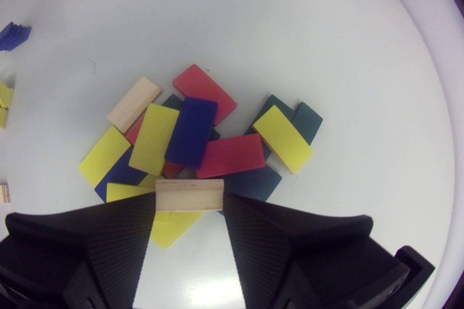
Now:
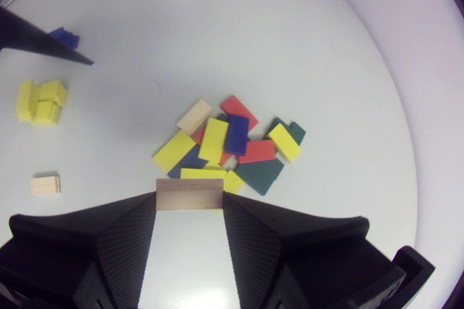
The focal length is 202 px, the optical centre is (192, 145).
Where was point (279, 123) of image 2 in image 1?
[274, 106]
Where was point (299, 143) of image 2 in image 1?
[309, 140]
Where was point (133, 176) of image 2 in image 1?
[63, 189]
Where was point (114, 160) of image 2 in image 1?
[46, 168]
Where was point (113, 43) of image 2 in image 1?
[58, 26]
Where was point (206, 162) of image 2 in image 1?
[143, 174]
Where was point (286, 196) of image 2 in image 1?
hidden
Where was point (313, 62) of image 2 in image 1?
[328, 16]
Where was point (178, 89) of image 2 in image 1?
[117, 66]
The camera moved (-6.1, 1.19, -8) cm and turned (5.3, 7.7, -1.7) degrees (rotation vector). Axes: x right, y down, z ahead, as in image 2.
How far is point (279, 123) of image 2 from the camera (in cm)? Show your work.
Match in image 1: (274, 106)
Lens distortion: too large to triangulate
Depth by eye: about 20.8 cm
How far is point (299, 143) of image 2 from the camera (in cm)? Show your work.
Match in image 1: (309, 140)
Lens distortion: too large to triangulate
Depth by eye: about 21.0 cm
